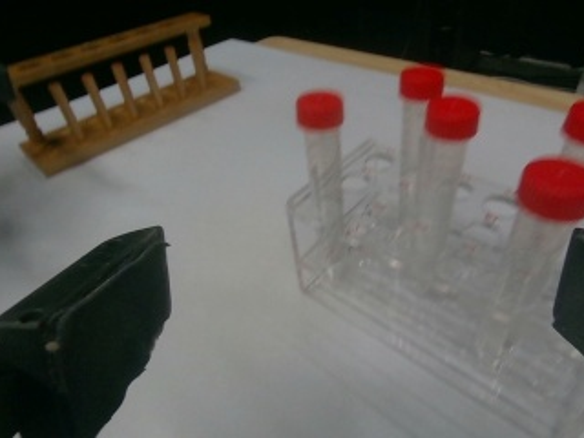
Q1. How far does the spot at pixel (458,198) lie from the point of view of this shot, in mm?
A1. 198 mm

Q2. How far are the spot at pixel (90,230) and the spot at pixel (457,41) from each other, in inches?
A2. 63 in

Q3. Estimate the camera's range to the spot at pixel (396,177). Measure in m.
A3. 0.21 m

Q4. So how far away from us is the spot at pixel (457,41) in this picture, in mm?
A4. 1519 mm

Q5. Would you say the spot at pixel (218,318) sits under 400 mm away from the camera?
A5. yes

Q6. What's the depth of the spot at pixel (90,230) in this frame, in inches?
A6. 13 in

